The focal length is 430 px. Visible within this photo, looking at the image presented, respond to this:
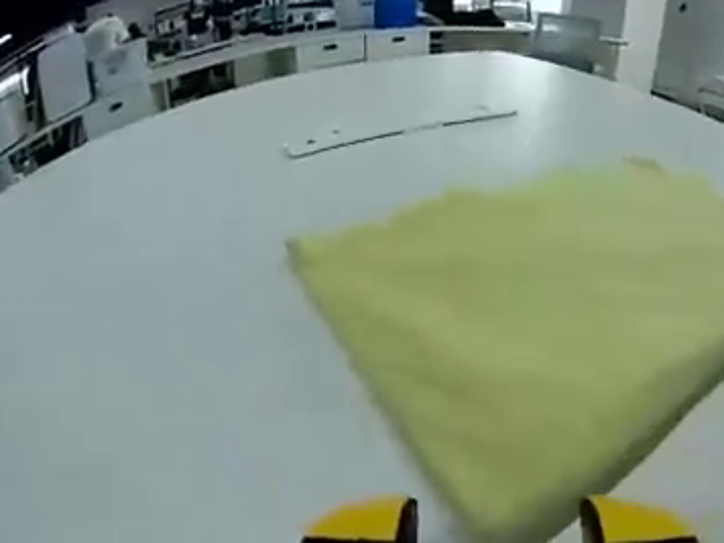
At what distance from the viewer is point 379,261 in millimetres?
258

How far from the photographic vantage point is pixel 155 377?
212mm

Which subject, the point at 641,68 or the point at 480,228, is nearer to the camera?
the point at 480,228

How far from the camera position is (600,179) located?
32.3cm

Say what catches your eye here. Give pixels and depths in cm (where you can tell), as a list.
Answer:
- desk (90, 352)
- garment (554, 316): 19.6 cm

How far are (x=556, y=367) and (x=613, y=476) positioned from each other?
0.190ft

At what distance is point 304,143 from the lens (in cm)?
47.2

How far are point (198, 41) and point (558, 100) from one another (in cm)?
558.5

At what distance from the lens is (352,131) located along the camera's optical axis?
49.2 centimetres

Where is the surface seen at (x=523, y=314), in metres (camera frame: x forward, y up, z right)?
(0.200, -0.021, 0.079)

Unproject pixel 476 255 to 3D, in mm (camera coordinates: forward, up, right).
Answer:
(246, 10, 67)

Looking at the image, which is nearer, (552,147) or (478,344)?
(478,344)

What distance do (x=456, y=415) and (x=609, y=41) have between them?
3.601m

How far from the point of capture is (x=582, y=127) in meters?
0.469

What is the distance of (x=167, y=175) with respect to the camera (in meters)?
0.476

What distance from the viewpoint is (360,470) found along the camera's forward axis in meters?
0.153

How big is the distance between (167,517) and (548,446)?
16.0cm
